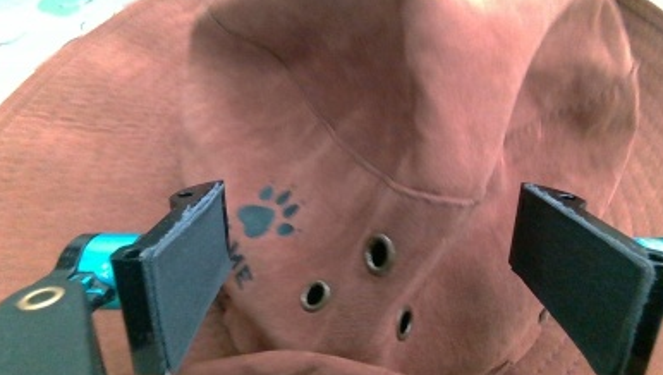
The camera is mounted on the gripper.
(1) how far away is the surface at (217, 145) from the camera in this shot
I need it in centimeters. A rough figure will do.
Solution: 13 cm
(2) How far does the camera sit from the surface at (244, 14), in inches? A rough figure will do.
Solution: 5 in
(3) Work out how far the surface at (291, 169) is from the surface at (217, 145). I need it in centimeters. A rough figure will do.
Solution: 3 cm
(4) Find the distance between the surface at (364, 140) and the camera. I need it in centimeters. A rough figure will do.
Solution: 11 cm
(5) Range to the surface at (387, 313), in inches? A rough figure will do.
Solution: 4 in
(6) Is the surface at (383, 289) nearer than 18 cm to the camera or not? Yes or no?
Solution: Yes
